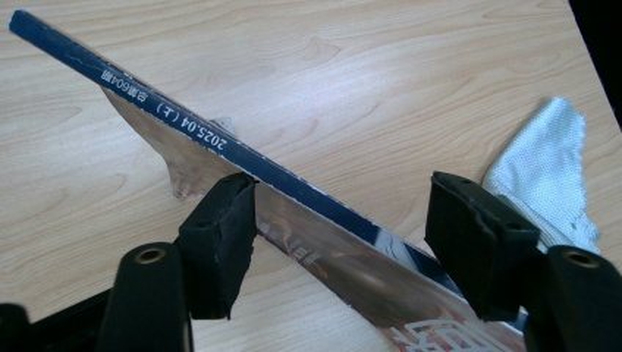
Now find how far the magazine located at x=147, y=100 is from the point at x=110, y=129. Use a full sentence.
Measured in 3D, the distance from the point at x=110, y=129 to the magazine located at x=147, y=100 is 0.204 m.
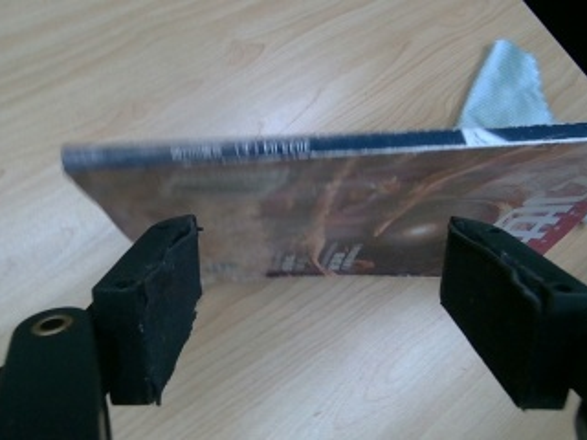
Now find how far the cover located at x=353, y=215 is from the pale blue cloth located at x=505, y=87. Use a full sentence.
Measured in 3D, the distance from the pale blue cloth located at x=505, y=87 to the cover located at x=353, y=215 is 0.298 m.
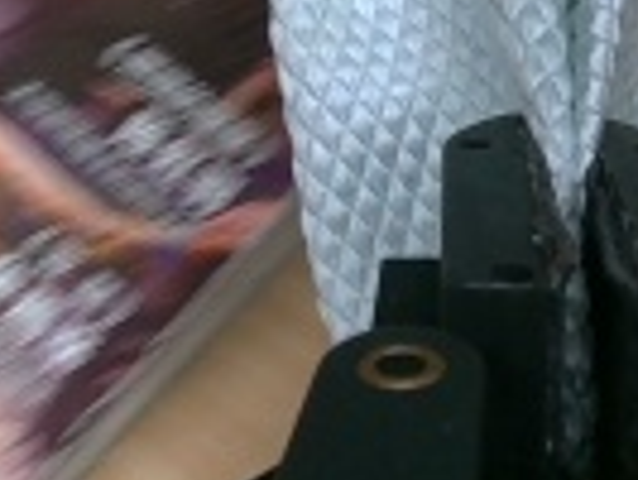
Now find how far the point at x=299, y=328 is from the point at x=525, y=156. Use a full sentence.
Measured in 3D, the distance from the point at x=525, y=156 to the point at x=299, y=328 is 0.098 m.
